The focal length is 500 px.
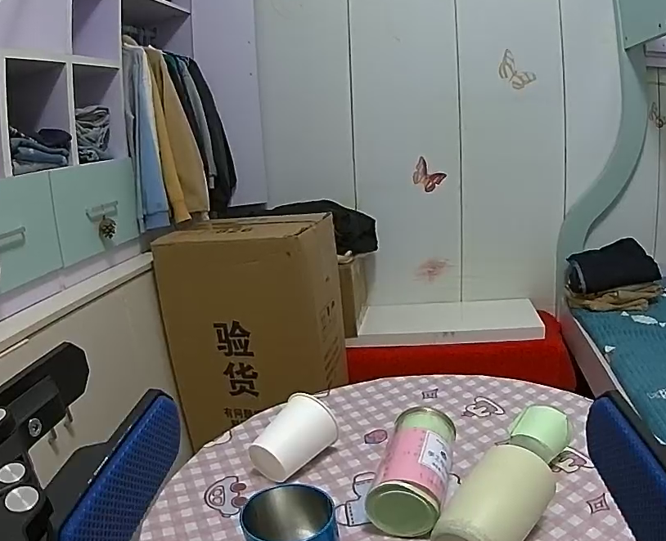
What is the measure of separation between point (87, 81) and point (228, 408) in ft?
3.47

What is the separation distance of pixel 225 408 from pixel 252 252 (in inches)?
18.97

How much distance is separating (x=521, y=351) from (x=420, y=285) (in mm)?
525

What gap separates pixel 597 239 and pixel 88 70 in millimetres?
1832

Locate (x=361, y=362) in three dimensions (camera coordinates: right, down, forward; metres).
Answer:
(0.089, 0.298, 1.618)

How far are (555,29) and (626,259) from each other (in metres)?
0.88

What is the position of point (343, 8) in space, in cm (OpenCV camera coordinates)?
(2.2, -97.3, 170.1)

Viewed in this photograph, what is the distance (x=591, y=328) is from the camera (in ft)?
4.72

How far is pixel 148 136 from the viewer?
137.3 cm

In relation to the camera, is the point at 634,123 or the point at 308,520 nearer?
the point at 308,520

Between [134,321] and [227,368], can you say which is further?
[227,368]

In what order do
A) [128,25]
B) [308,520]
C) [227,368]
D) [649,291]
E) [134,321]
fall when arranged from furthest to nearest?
[128,25] > [649,291] > [227,368] > [134,321] > [308,520]

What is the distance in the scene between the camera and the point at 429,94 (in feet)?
5.68

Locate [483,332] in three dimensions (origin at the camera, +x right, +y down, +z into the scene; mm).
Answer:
(495, 206, 1607)

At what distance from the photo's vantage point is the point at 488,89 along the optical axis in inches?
66.40

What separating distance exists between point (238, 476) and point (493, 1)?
69.11 inches

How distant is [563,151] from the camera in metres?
1.69

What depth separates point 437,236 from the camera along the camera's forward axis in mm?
1866

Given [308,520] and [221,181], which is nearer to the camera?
[308,520]

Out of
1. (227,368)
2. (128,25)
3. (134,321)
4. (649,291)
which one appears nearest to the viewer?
(134,321)

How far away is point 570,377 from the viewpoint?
1.52 meters

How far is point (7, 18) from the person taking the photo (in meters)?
1.08

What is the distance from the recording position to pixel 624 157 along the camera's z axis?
161.8 cm
